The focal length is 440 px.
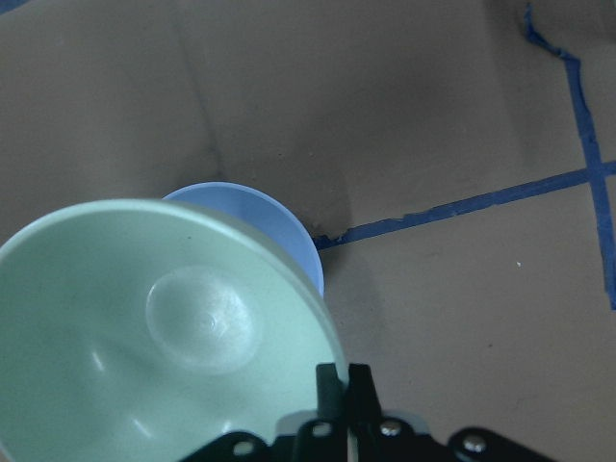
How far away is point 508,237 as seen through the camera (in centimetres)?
31.8

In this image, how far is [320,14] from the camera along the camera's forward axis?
30.4 centimetres

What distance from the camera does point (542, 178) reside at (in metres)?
0.307

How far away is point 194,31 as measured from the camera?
31.7 centimetres

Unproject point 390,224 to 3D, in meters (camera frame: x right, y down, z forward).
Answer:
(0.056, -0.002, 0.327)

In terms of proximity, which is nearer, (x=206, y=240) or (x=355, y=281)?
(x=206, y=240)

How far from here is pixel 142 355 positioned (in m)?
0.198

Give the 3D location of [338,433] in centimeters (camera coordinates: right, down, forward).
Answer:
(0.6, 5.2, 11.2)

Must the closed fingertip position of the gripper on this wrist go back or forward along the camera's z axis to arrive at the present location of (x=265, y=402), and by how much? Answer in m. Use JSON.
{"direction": "forward", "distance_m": 0.037}

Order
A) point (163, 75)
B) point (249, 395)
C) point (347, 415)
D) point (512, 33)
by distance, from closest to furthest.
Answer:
point (347, 415), point (249, 395), point (512, 33), point (163, 75)

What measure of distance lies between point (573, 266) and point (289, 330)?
238 mm

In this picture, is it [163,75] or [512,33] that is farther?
[163,75]

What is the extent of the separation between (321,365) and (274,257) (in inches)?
1.63

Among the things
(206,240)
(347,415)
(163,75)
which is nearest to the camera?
(347,415)

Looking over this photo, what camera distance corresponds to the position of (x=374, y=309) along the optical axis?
34.1 cm

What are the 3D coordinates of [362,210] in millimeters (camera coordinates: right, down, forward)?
(36, -13, 327)

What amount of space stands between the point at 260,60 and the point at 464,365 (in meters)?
0.273

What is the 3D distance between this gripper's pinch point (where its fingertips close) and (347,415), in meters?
0.033

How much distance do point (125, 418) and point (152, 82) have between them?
0.238 m

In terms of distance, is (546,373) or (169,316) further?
(546,373)

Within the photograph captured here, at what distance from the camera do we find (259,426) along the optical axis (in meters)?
0.199

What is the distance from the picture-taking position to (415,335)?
0.341 metres

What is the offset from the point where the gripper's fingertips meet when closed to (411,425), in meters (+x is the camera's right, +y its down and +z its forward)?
(0.015, -0.009, -0.044)

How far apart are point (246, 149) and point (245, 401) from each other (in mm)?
188

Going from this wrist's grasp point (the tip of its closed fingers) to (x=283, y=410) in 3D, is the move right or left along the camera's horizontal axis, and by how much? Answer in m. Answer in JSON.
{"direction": "left", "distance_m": 0.024}

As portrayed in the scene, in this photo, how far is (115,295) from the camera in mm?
189

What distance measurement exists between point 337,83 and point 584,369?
0.914 ft
